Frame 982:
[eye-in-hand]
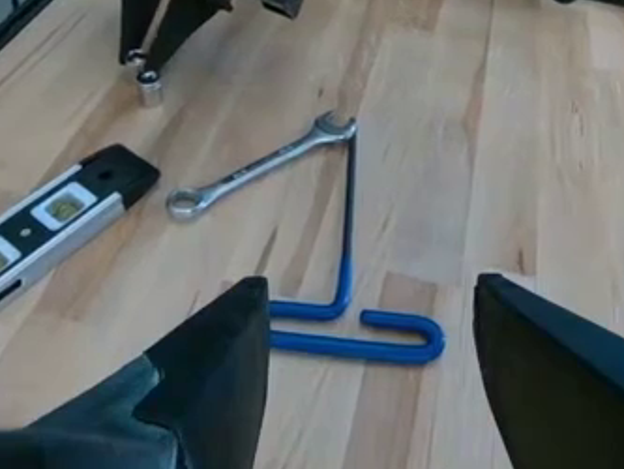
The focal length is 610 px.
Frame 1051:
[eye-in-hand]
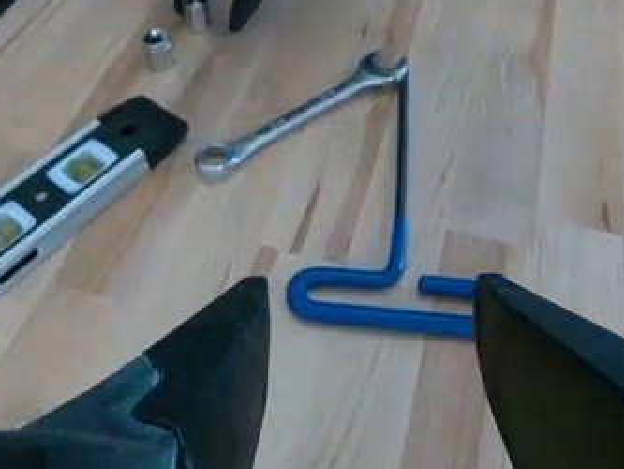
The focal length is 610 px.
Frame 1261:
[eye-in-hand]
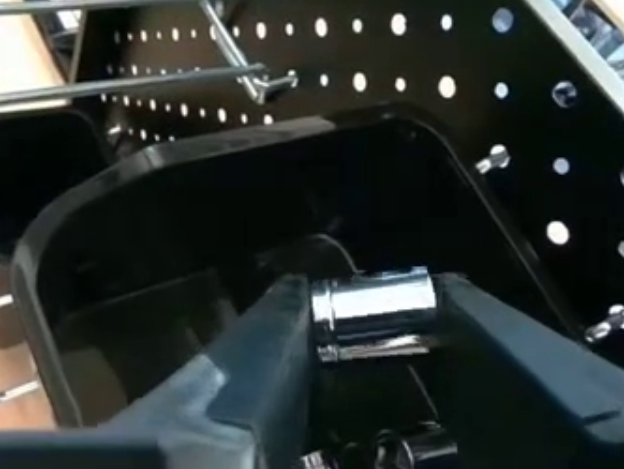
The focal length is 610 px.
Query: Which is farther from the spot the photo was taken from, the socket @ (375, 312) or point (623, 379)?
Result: Farther: the socket @ (375, 312)
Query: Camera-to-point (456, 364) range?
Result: The camera is 9.3 cm from point (456, 364).
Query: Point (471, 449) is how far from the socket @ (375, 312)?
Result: Estimated: 2.6 cm.
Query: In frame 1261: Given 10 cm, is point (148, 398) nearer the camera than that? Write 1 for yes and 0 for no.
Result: 1
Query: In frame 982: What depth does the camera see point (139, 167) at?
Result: I'd estimate 37.4 cm.
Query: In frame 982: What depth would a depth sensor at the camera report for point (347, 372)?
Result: Somewhere near 31.5 cm.
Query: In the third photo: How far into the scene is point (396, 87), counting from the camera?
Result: Maybe 18.4 cm.
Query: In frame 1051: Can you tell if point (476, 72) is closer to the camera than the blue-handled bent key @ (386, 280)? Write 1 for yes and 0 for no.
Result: 0
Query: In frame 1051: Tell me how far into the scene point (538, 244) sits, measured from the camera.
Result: That's 29.9 cm.
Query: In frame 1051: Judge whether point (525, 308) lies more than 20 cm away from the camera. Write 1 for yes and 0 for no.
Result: 0
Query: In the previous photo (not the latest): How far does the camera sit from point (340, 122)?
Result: I'd estimate 34.6 cm.
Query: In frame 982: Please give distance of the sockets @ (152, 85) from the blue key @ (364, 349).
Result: approx 23.5 cm
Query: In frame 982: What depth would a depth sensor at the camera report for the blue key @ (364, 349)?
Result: 31.7 cm.
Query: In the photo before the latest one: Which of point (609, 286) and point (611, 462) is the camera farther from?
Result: Farther: point (609, 286)
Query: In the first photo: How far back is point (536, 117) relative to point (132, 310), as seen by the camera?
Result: About 12.0 cm.
